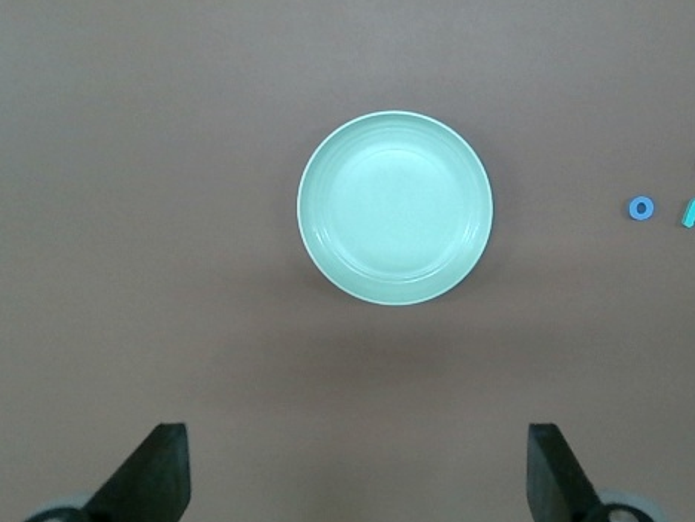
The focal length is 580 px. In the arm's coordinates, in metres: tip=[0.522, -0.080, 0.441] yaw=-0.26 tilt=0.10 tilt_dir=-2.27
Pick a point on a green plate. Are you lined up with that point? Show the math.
Green plate: at (394, 200)
Going straight down, the gripper lands at: (404, 202)
Error right in the picture ≈ -0.011 m
Error up in the picture ≈ 0.002 m
Picture right, in the arm's axes = (cos(yaw), sin(yaw)) = (cos(-0.26), sin(-0.26)) = (0.966, -0.257)
Picture up, in the arm's axes = (-sin(yaw), cos(yaw)) = (0.257, 0.966)
Move = error right × picture right + error up × picture up = -0.011 × (0.966, -0.257) + 0.002 × (0.257, 0.966) = (-0.010, 0.005) m
New position = tip + move = (0.522, -0.080) + (-0.010, 0.005) = (0.512, -0.075) m
Length of the move = √((-0.010)² + 0.005²) = 0.011 m
Lined up (within 0.02 m)? 0.011 < 0.02, so yes
